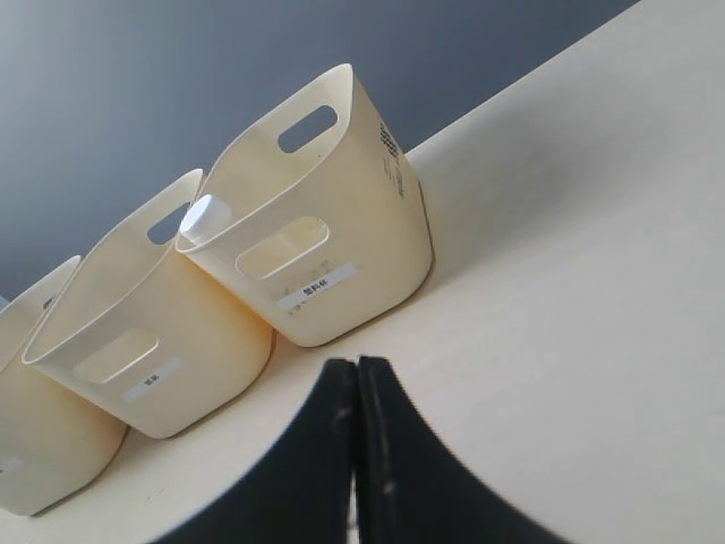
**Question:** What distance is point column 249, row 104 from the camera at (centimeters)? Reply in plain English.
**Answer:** In camera coordinates, point column 249, row 104 has a depth of 95.4 centimeters.

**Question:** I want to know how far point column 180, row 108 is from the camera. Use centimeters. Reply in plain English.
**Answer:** Point column 180, row 108 appears at a camera distance of 95.3 centimeters.

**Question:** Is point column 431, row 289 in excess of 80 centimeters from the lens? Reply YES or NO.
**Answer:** NO.

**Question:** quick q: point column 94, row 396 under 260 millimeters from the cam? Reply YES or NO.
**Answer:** NO.

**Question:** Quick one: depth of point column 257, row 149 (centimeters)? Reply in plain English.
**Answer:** The range from the camera to point column 257, row 149 is 62.0 centimeters.

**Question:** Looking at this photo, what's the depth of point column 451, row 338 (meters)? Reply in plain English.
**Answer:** Point column 451, row 338 is at a depth of 0.401 meters.

